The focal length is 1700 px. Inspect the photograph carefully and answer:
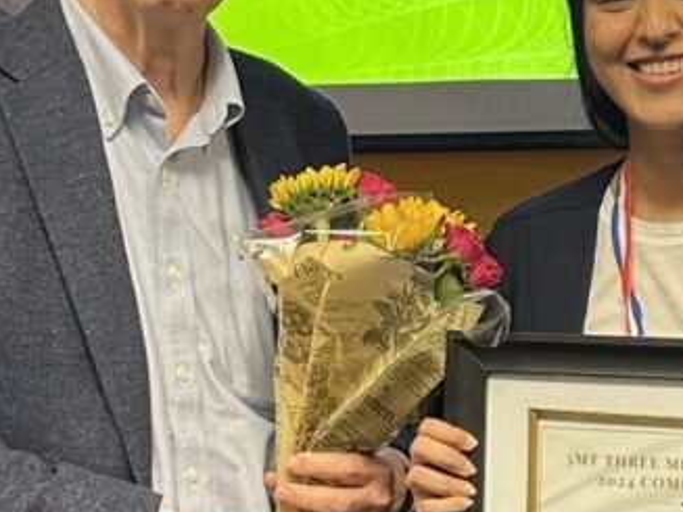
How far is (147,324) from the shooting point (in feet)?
4.71

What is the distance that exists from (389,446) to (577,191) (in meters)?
0.29

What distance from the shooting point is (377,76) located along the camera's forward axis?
16.6 ft

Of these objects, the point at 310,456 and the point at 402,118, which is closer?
the point at 310,456

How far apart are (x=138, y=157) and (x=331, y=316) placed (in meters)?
0.26

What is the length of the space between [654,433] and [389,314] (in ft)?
0.81

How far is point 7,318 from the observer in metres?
1.40

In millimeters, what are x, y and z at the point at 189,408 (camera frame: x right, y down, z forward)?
(-124, 127, 1435)

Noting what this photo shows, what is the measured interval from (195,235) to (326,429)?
22 cm

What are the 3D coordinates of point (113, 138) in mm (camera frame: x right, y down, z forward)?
(-187, -97, 1479)

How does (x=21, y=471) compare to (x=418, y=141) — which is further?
(x=418, y=141)

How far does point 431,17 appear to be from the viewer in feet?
16.4

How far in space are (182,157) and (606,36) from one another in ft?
1.26

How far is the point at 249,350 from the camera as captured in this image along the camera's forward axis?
4.84 feet

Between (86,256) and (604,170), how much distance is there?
19.5 inches

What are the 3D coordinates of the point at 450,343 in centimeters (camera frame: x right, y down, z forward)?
(9, 7, 143)

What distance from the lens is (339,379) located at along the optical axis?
1357 mm

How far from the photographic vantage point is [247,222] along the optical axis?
1534mm

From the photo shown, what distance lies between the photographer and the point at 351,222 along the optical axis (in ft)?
4.49

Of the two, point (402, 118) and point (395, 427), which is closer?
point (395, 427)

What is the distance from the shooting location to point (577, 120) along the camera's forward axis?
497 centimetres
